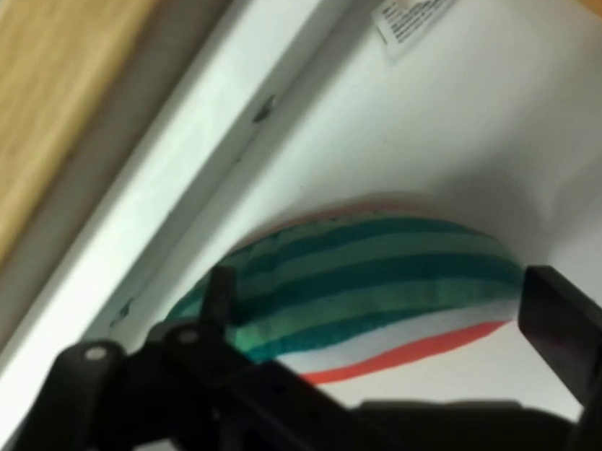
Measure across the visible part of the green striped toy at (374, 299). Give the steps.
True size ≈ 5.1 cm
Endpoints: (360, 213), (386, 368)
Size in the image = √((386 - 360)² + (368 - 213)²) = 157 px
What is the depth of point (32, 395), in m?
0.117
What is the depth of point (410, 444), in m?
0.085
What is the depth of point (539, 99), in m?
0.176
